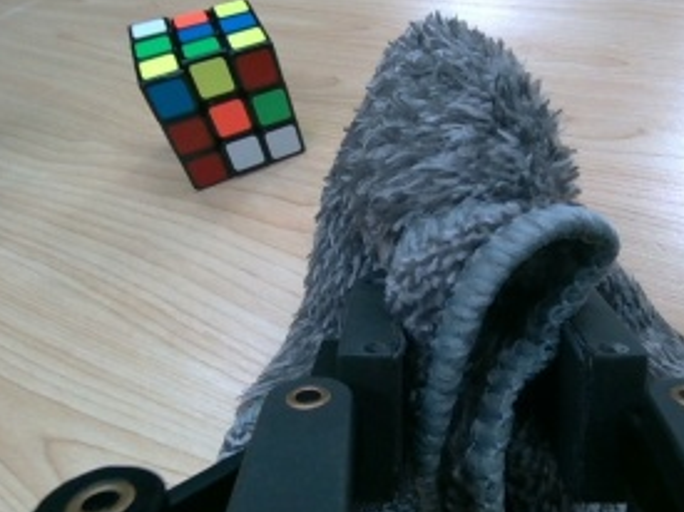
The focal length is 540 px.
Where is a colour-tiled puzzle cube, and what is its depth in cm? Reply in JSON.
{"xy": [202, 50], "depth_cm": 22.1}
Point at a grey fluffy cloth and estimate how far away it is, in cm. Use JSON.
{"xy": [471, 274], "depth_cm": 7.2}
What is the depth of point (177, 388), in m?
0.184
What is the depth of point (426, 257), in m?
0.076
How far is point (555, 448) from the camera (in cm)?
8.3
